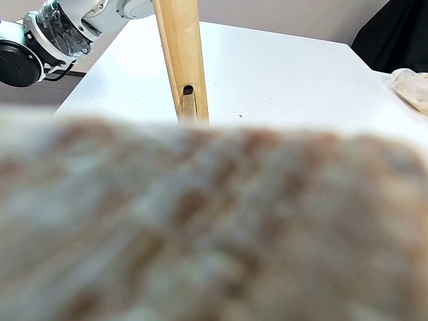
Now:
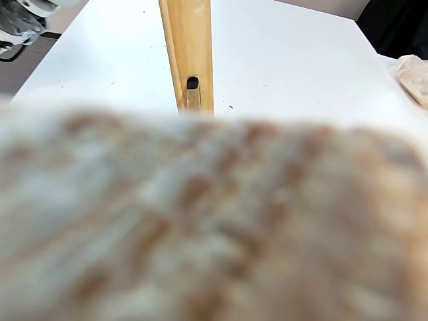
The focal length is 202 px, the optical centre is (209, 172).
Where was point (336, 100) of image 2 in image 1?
[337, 110]
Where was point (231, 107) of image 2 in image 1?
[240, 116]
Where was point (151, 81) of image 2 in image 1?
[170, 100]
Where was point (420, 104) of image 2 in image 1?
[418, 110]
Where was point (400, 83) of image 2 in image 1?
[396, 93]
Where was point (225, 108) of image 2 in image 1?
[235, 117]
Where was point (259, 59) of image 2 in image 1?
[263, 79]
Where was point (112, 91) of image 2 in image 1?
[138, 108]
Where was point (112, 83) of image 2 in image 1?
[137, 102]
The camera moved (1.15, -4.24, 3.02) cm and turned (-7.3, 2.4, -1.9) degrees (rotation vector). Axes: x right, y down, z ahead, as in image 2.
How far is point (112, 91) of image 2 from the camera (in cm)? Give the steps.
Match in image 1: (138, 108)
Lens distortion: small
Corrected for the turn = (138, 108) rotated by (7.3, -2.4, 1.9) degrees = (127, 74)
Shift in y = 74 - 91 = -17 px
Pixels from centre = 74 - 172 = -98 px
Depth = (focal length · move down - pixels from centre · move ahead) / shift = (202 · (-4.24) - (-98) · 3.02) / (-17) = (-856.48 - (-295.96)) / (-17) = -560.52 / (-17) = 33.0 cm
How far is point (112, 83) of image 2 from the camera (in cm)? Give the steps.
Match in image 1: (137, 102)
Lens distortion: small
Corrected for the turn = (137, 102) rotated by (7.3, -2.4, 1.9) degrees = (126, 67)
Shift in y = 67 - 83 = -16 px
Pixels from centre = 67 - 172 = -105 px
Depth = (focal length · move down - pixels from centre · move ahead) / shift = (202 · (-4.24) - (-105) · 3.02) / (-16) = (-856.48 - (-317.1)) / (-16) = -539.38 / (-16) = 33.7 cm
